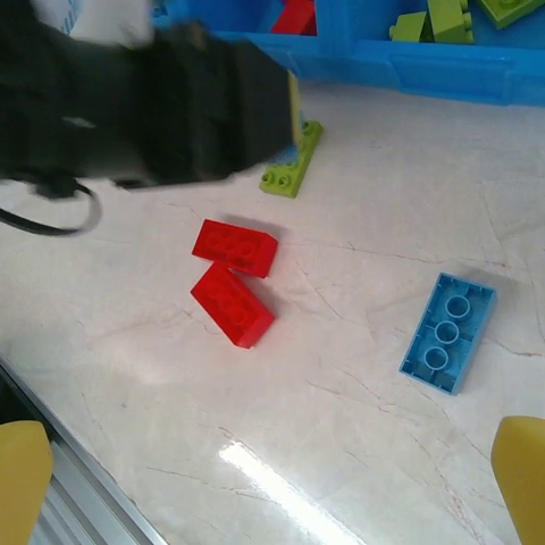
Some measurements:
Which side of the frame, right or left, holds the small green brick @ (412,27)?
right
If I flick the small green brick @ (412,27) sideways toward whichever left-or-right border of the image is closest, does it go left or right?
right
